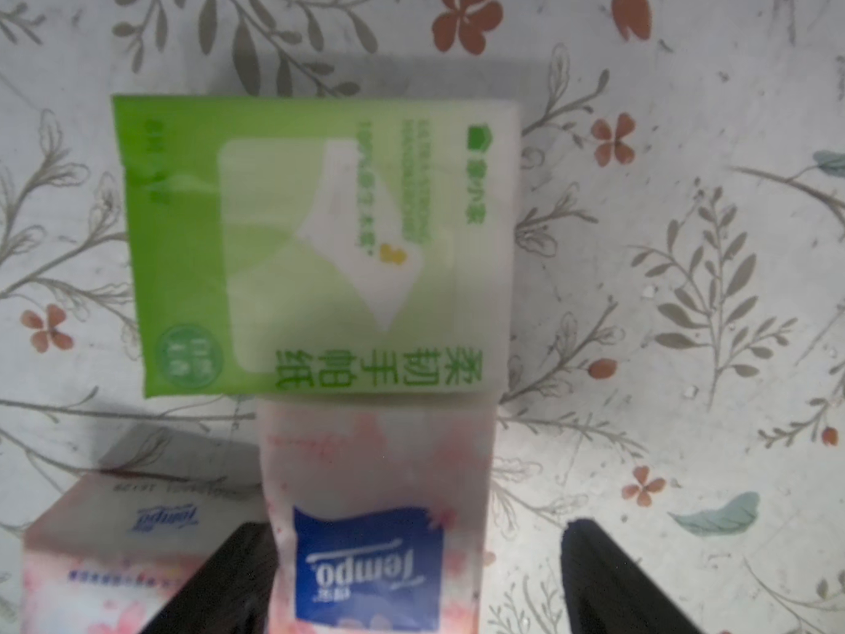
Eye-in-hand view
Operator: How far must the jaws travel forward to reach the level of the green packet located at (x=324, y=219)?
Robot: 1.0 cm.
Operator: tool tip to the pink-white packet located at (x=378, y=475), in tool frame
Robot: Left: 0.7 cm, up: 2.1 cm, back: 0.1 cm.
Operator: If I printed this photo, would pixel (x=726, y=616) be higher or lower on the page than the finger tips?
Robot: Lower.
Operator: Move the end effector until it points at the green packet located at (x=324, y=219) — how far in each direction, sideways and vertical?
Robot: Left: 1.6 cm, up: 6.8 cm.
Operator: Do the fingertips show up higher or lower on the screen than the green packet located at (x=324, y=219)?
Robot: Lower.
